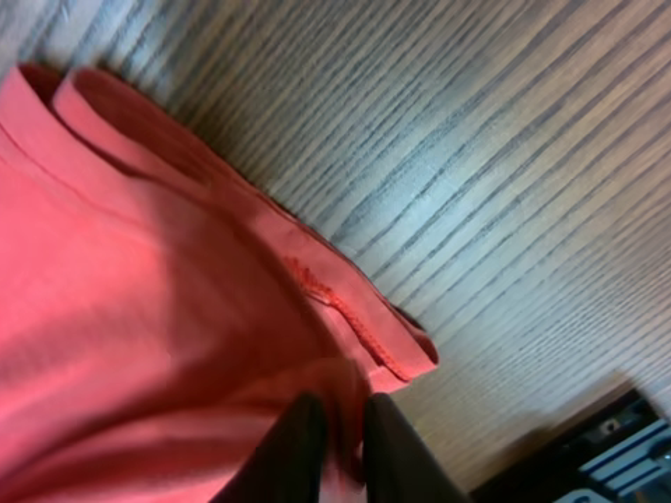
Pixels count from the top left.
what is distance of the spot at (290, 457) to the camera
Reply in plain English.
About 6.5cm from the camera.
what is distance of the spot at (642, 113) to the camera
Reply in plain English.
About 14.9cm from the camera.
what is distance of the spot at (448, 243) to the camera
Reply in plain English.
About 16.7cm from the camera.
what is distance of the spot at (120, 53) to the camera
Reply in plain English.
About 11.6cm from the camera.
what is distance of the spot at (250, 157) to the camera
Reply in plain English.
About 13.7cm from the camera.
what is distance of the spot at (206, 326) to the camera
Reply in plain English.
About 16.0cm from the camera.
What's the depth to the spot at (137, 201)? Reply in plain English.
Roughly 13.0cm.
